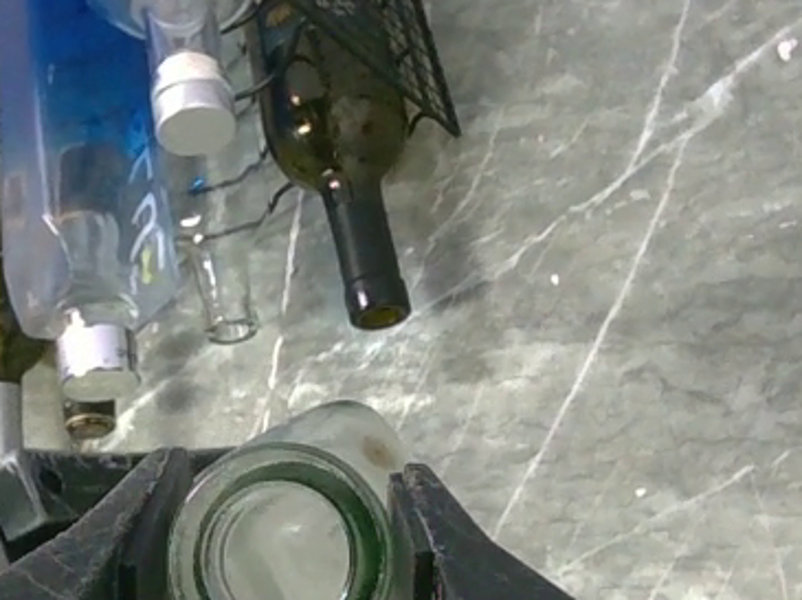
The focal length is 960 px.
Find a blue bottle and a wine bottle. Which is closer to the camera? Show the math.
Blue bottle: pixel (88, 242), depth: about 40.4 cm
Wine bottle: pixel (335, 113), depth: about 46.8 cm
Compare the depths: 40.4 < 46.8
Answer: blue bottle
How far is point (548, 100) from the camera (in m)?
0.480
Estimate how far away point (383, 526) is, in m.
0.133
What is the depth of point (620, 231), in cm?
44.3
